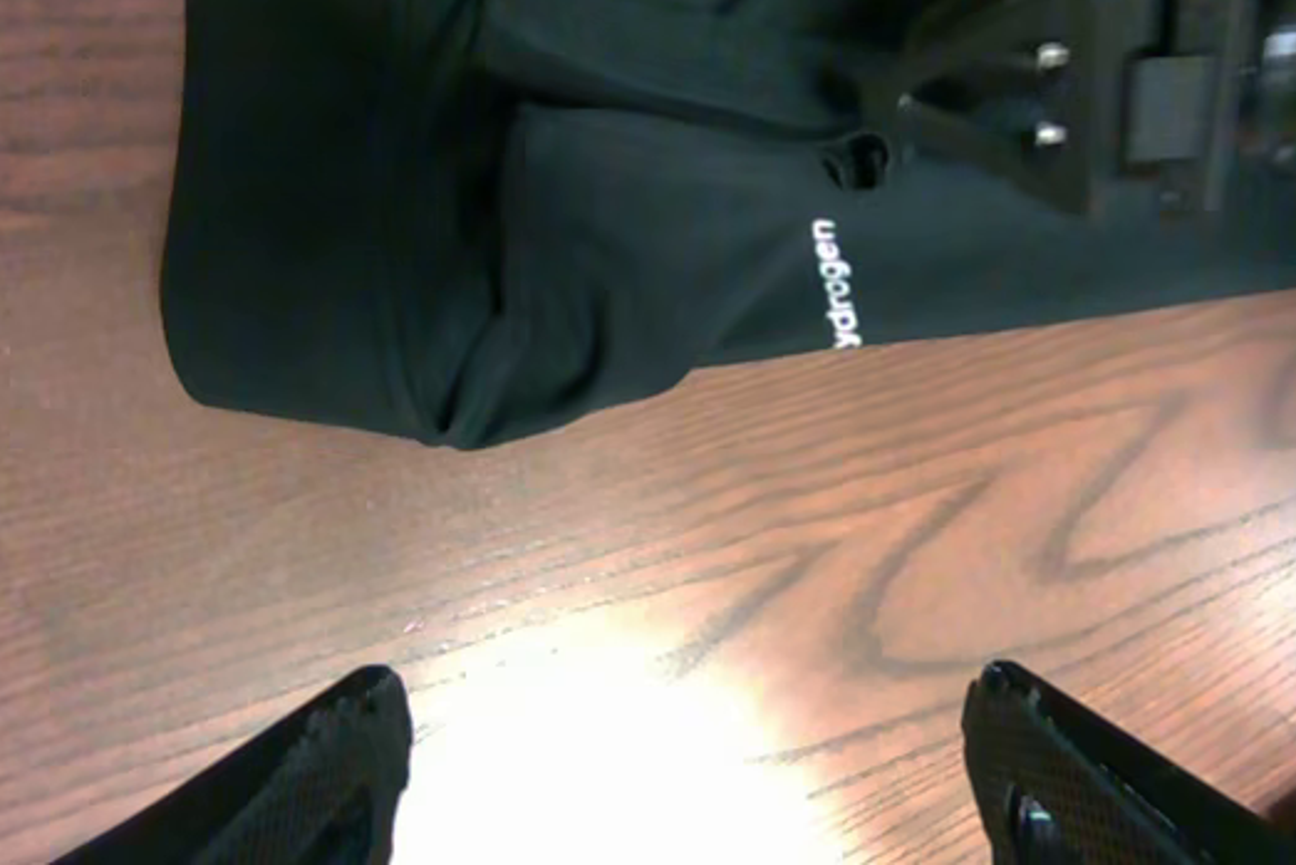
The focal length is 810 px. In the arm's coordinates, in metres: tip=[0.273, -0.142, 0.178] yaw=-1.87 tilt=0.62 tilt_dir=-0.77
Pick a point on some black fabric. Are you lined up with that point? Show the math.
Black fabric: at (481, 241)
Going straight down, the gripper lands at: (514, 566)
Offset right in the picture: about -0.015 m
Offset up in the picture: about 0.105 m
Picture right, in the arm's axes = (cos(yaw), sin(yaw)) = (cos(-1.87), sin(-1.87)) = (-0.295, -0.956)
Picture up, in the arm's axes = (-sin(yaw), cos(yaw)) = (0.956, -0.295)
Move = offset right * picture right + offset up * picture up = -0.015 * (-0.295, -0.956) + 0.105 * (0.956, -0.295) = (0.105, -0.017) m
New position = tip + move = (0.273, -0.142) + (0.105, -0.017) = (0.378, -0.159) m
Length of the move = sqrt(0.105^2 + (-0.017)^2) = 0.106 m
Lined up (within 0.02 m)? 0.106 >= 0.02, so no
